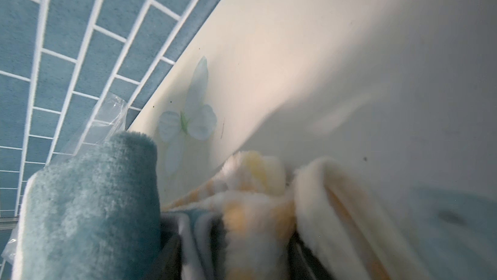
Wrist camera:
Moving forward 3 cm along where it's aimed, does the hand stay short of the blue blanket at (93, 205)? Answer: No.
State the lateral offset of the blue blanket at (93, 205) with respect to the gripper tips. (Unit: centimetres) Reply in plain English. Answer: It comes to 7.2 cm left.
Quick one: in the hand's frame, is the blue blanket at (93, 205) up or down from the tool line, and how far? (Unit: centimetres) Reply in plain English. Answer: Roughly 0.5 cm up.
